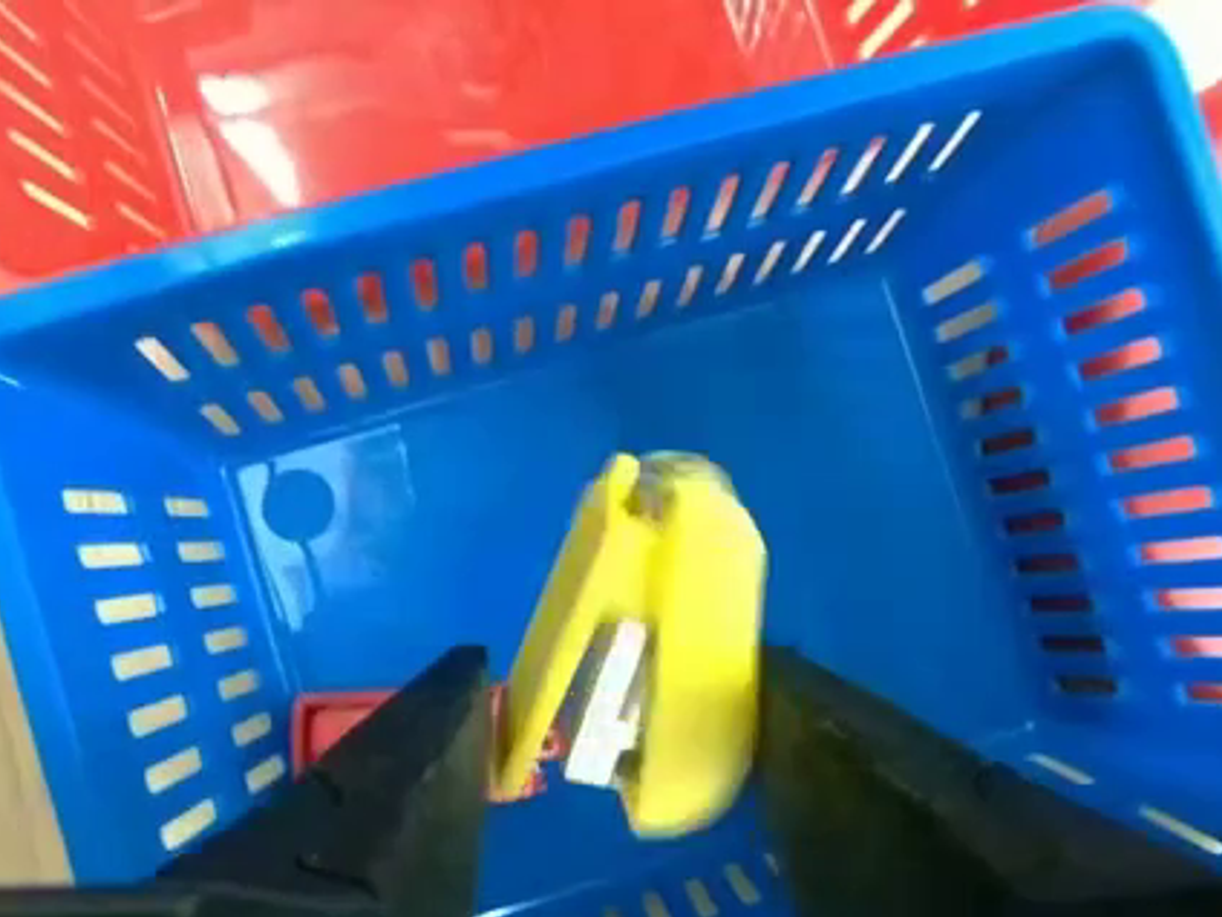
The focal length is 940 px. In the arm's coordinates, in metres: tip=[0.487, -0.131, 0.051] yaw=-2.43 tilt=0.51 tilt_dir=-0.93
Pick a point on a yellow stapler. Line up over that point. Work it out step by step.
Yellow stapler: pixel (647, 621)
Where the gripper would land: (635, 676)
Error right in the picture ≈ 0.001 m
Error up in the picture ≈ 0.006 m
Picture right, in the arm's axes = (cos(yaw), sin(yaw)) = (cos(-2.43), sin(-2.43)) = (-0.757, -0.653)
Picture up, in the arm's axes = (-sin(yaw), cos(yaw)) = (0.653, -0.757)
Move = error right × picture right + error up × picture up = 0.001 × (-0.757, -0.653) + 0.006 × (0.653, -0.757) = (0.003, -0.005) m
Target = tip + move = (0.487, -0.131) + (0.003, -0.005) = (0.490, -0.136) m
Distance to move = √(0.003² + (-0.005)²) = 0.006 m
Lined up already (within 0.02 m)? 0.006 < 0.02, so yes
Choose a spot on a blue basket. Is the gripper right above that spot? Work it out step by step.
Blue basket: pixel (1102, 462)
Where the gripper would land: (635, 676)
Error right in the picture ≈ 0.072 m
Error up in the picture ≈ 0.030 m
Picture right, in the arm's axes = (cos(yaw), sin(yaw)) = (cos(-2.43), sin(-2.43)) = (-0.757, -0.653)
Picture up, in the arm's axes = (-sin(yaw), cos(yaw)) = (0.653, -0.757)
Move = error right × picture right + error up × picture up = 0.072 × (-0.757, -0.653) + 0.030 × (0.653, -0.757) = (-0.035, -0.070) m
Target = tip + move = (0.487, -0.131) + (-0.035, -0.070) = (0.452, -0.201) m
Distance to move = √((-0.035)² + (-0.070)²) = 0.078 m
Lined up (within 0.02 m)? 0.078 ≥ 0.02, so no
